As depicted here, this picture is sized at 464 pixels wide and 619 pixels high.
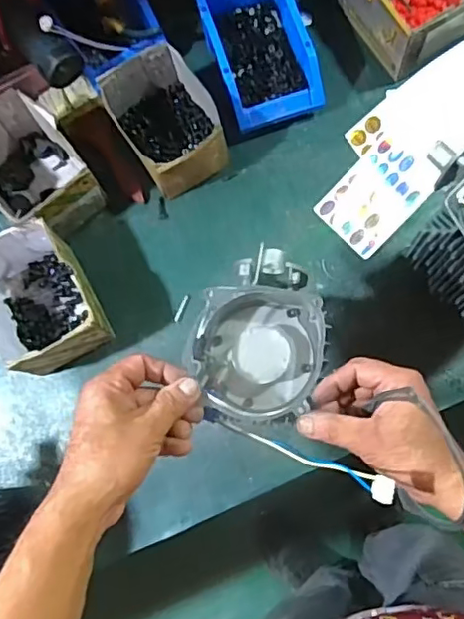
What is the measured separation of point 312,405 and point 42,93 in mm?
552

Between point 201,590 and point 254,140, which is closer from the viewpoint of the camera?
point 254,140

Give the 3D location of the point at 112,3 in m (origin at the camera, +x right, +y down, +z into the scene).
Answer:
(-0.155, -0.400, 0.786)

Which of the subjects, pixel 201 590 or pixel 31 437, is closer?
pixel 31 437

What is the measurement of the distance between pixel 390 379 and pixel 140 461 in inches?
8.01

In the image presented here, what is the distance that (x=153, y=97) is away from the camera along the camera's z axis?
780mm

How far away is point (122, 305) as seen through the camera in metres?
0.758

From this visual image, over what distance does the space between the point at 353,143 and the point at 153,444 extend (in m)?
0.489

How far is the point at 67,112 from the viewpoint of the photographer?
0.794 metres

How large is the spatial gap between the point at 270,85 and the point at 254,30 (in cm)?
8.5

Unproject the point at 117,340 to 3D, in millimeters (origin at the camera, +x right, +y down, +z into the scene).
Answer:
(-141, 38, 751)

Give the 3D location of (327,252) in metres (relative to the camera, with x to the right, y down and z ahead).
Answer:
(0.120, -0.072, 0.739)

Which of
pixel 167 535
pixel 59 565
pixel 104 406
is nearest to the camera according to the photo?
pixel 59 565

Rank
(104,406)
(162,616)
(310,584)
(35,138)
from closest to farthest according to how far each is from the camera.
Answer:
(104,406) → (35,138) → (310,584) → (162,616)

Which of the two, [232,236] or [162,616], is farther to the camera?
[162,616]

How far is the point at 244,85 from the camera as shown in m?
0.764

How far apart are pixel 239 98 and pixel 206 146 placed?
81mm

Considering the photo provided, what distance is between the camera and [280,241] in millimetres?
751

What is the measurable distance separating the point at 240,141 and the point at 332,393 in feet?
1.374

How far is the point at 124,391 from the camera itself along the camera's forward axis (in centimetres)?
46.7

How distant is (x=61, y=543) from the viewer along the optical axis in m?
0.389

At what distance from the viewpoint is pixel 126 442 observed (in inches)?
17.10

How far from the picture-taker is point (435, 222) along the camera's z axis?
1.972 ft
